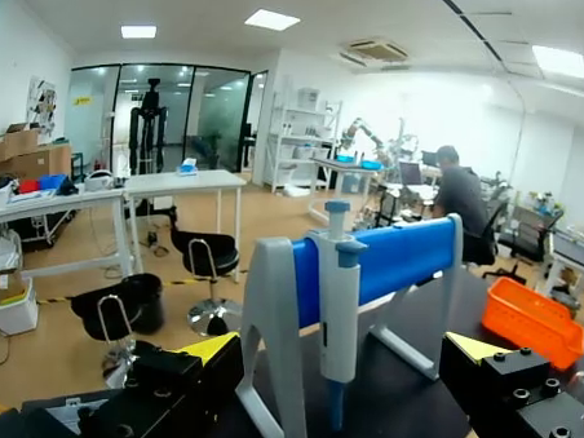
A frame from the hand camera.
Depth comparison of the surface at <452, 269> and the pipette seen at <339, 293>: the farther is the surface at <452, 269>.
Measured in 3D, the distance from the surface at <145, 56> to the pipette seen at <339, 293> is 585 centimeters.
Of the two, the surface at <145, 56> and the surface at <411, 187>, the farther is the surface at <145, 56>.
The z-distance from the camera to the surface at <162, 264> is 212 centimeters.
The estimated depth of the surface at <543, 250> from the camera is 169 centimeters.
